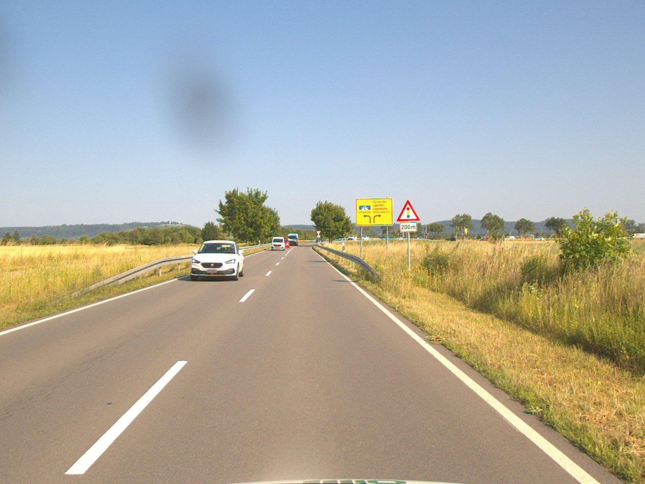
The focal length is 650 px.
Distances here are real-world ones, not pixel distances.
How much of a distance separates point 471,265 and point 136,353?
1375 cm

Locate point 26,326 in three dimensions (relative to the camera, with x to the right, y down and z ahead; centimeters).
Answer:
(-524, 143, 1152)

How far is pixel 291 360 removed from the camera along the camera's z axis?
8.31m

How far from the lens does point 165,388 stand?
6773mm

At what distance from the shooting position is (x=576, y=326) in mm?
10522

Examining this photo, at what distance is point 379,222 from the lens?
43780 mm

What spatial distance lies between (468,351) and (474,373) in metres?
1.28

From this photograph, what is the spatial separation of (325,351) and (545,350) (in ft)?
10.5

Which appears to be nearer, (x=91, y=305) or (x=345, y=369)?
(x=345, y=369)

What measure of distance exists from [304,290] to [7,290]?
8287 mm

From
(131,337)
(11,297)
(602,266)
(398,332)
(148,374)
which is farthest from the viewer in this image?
(11,297)

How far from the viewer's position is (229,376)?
7.39m

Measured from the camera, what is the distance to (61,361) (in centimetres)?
817

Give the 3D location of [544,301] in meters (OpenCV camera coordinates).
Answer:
(4.18, 1.07, 12.30)

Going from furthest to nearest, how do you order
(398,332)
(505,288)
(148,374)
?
(505,288), (398,332), (148,374)

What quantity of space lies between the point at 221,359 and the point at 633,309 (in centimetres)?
619

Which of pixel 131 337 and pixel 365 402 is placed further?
pixel 131 337

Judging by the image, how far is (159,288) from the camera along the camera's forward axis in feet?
66.3

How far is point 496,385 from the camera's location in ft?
23.0

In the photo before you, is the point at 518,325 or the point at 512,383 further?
the point at 518,325

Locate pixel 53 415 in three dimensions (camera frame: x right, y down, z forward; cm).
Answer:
(-240, 148, 581)

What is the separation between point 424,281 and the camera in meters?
22.2

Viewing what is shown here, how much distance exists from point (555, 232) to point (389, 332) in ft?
18.6
